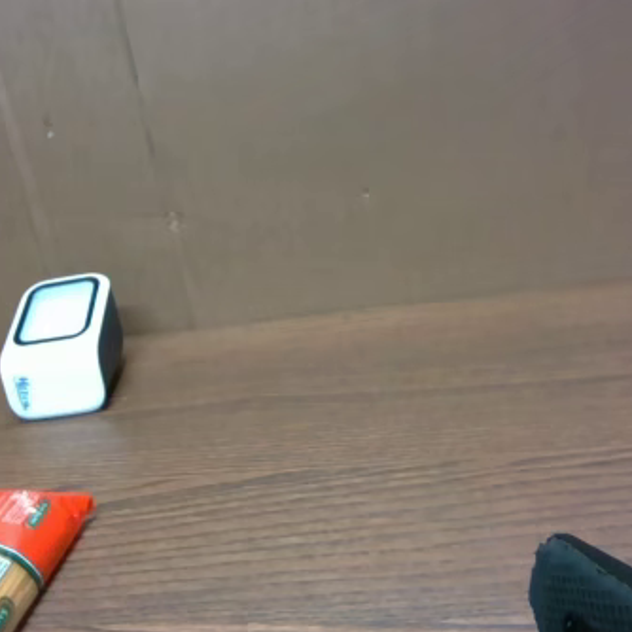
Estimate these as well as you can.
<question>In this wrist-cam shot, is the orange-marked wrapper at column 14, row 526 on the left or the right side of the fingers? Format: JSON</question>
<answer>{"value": "left"}</answer>
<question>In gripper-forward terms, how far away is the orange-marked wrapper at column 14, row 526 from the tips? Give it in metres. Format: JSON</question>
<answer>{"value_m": 0.206}</answer>
